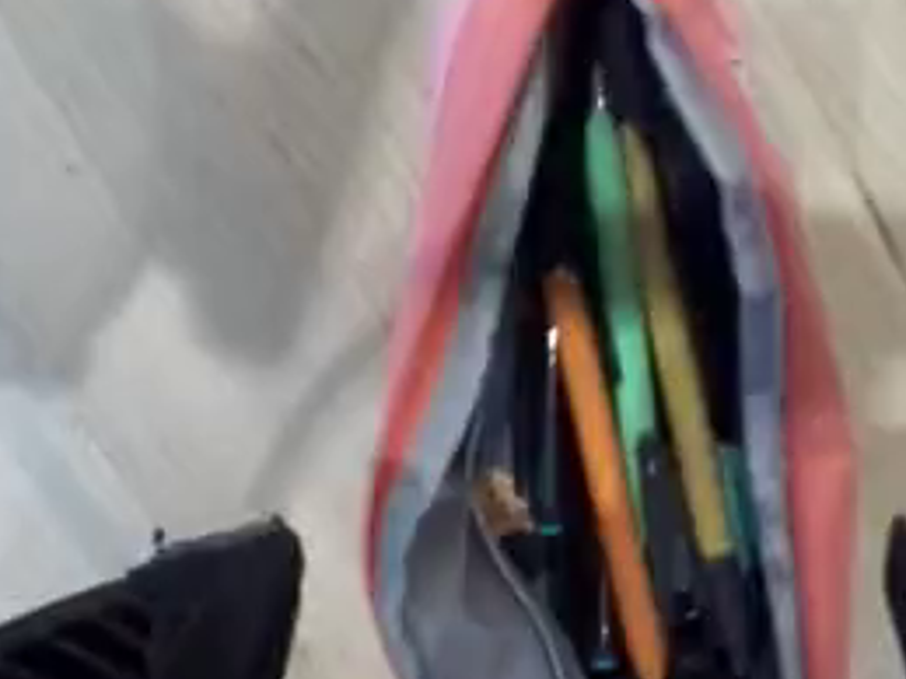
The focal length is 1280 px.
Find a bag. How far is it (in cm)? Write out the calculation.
Pixel: (425, 386)
Endpoints: (399, 331), (829, 337)
Span in pixels = sqrt((829 - 399)**2 + (337 - 331)**2) = 430 px
Actual span ~ 9.5 cm
Distance = focal length * actual span / span in pixels = 1280 * 9.5 / 430 = 28.3 cm
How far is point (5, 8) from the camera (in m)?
0.35
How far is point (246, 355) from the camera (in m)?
0.37
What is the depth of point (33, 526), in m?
0.38
